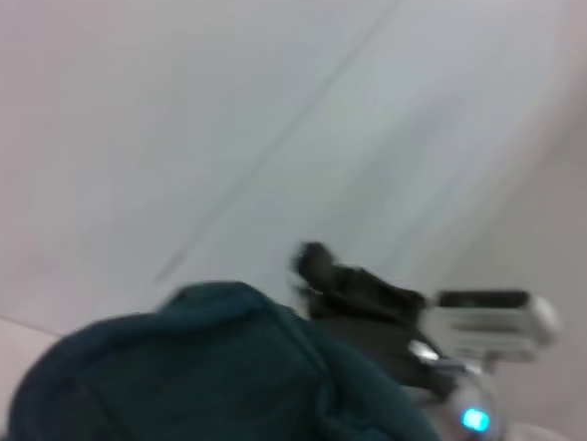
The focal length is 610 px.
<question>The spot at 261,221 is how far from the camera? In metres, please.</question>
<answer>The spot at 261,221 sits about 0.769 metres away.</answer>
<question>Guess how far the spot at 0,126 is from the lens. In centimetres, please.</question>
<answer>The depth is 45.1 centimetres.</answer>
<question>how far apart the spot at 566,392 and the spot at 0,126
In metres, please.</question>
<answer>The distance is about 1.330 metres.</answer>
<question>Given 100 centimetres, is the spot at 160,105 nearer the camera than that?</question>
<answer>Yes.</answer>
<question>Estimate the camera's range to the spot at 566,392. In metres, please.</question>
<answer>Depth: 1.383 metres.</answer>
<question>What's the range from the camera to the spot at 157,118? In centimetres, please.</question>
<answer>Roughly 54.7 centimetres from the viewpoint.</answer>
